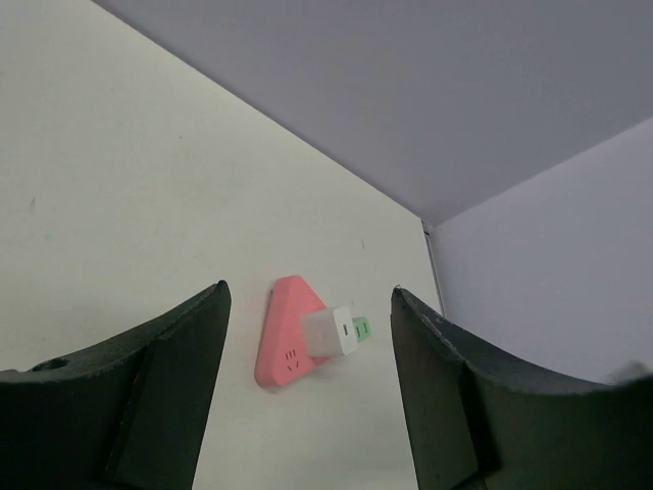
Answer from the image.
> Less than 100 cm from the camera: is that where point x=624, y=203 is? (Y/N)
Y.
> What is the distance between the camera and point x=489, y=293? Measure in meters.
About 0.870 m.
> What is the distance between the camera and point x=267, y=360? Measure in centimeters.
About 45.2 cm.
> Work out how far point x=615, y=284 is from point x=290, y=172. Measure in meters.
About 0.609 m.
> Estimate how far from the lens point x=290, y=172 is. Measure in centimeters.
About 66.7 cm.
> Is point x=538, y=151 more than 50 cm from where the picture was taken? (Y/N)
Y.
